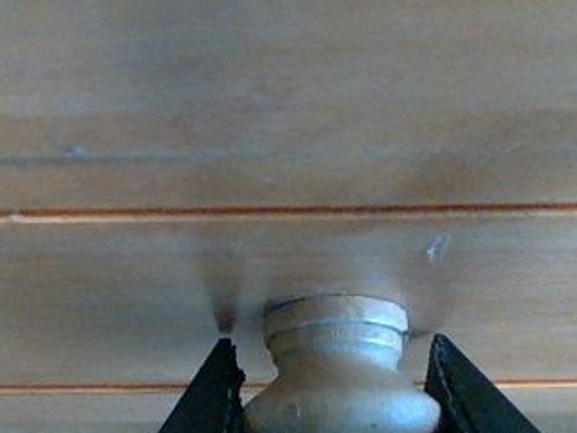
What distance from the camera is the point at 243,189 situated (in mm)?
64

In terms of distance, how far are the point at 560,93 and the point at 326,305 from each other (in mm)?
40

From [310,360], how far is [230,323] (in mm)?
16

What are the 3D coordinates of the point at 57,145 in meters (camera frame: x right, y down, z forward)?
(-0.019, -0.006, 0.057)

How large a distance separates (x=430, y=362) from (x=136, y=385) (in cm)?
5.7

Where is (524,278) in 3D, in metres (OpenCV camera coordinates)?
(0.027, 0.007, 0.083)

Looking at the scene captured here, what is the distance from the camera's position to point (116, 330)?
9.6 centimetres

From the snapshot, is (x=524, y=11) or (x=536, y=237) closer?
(x=524, y=11)

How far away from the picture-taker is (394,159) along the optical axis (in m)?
0.060

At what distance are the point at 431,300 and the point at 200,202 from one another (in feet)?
0.121

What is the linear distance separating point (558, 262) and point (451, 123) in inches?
1.18

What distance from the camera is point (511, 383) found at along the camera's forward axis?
129 mm

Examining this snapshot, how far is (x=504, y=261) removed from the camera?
78 millimetres

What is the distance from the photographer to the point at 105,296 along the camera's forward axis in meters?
0.084

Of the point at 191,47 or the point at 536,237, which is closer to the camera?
the point at 191,47

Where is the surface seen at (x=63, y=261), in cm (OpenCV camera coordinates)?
(-2.3, 0.5, 7.3)

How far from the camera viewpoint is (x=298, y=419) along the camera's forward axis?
0.080 meters

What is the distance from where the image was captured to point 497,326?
9.8 centimetres

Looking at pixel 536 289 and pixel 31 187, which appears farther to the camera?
pixel 536 289

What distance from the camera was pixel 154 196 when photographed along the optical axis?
2.51 inches
